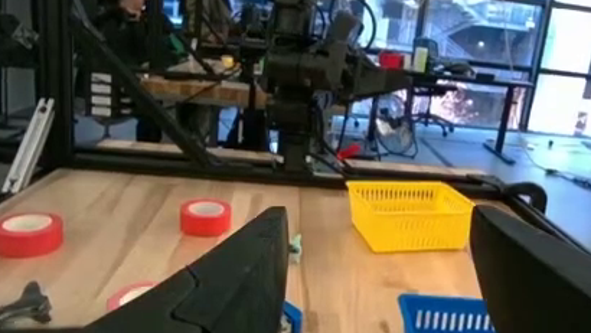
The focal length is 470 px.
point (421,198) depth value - 26.0 in
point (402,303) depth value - 14.2 in
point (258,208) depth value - 26.2 in
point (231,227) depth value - 23.7 in
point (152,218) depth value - 24.0 in
